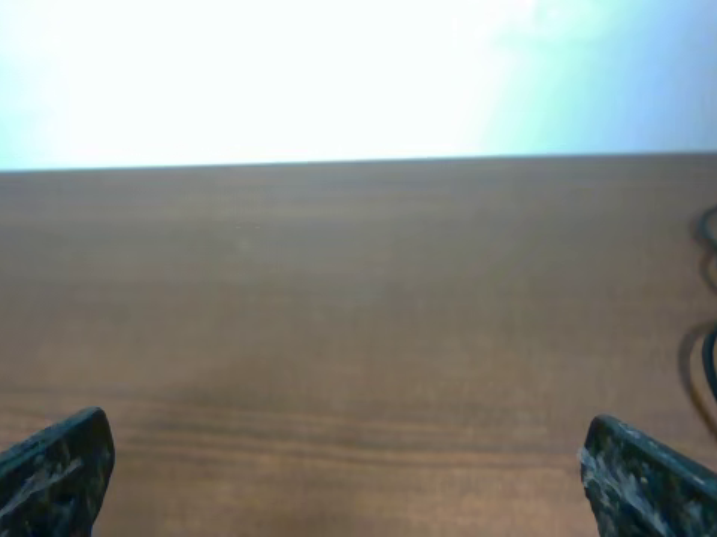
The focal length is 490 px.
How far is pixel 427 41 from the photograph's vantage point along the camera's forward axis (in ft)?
1.721

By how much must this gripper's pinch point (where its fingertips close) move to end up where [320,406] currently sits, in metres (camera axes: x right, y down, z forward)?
(-0.022, 0.049, 0.199)

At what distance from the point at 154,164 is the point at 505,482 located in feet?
1.874

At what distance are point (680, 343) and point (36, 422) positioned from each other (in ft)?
1.352

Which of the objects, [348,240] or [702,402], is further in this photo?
[348,240]

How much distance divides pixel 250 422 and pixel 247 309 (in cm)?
11.0

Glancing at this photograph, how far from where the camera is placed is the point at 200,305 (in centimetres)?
38.1

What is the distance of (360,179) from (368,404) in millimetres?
323

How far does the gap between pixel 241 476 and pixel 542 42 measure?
1.672 ft

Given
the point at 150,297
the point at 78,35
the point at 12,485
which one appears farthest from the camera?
the point at 78,35

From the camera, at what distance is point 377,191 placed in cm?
53.0

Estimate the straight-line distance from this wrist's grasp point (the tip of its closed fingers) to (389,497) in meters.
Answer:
0.170

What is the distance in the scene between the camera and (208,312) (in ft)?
1.226

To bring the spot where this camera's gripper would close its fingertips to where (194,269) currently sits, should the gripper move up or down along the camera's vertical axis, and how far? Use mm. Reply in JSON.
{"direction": "up", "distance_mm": 34}

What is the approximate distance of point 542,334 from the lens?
334mm

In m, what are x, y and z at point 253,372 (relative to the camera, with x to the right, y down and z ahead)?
(-0.069, 0.068, 0.319)

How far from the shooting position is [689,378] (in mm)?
295

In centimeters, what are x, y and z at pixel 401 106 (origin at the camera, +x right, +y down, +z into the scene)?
(5.0, -19.0, 56.7)

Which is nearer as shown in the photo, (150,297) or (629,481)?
(629,481)

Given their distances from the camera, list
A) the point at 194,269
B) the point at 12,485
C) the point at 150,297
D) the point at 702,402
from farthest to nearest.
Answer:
the point at 194,269
the point at 150,297
the point at 702,402
the point at 12,485

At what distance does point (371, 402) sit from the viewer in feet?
0.963

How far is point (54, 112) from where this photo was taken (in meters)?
0.600

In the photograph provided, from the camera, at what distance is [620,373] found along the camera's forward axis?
0.301 metres

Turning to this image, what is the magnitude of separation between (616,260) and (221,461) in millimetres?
338

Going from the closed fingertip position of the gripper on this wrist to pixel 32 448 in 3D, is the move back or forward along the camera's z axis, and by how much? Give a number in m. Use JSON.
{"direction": "back", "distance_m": 0.020}

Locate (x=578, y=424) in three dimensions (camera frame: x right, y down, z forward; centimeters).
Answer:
(12.4, 8.8, 27.3)

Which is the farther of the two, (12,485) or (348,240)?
(348,240)
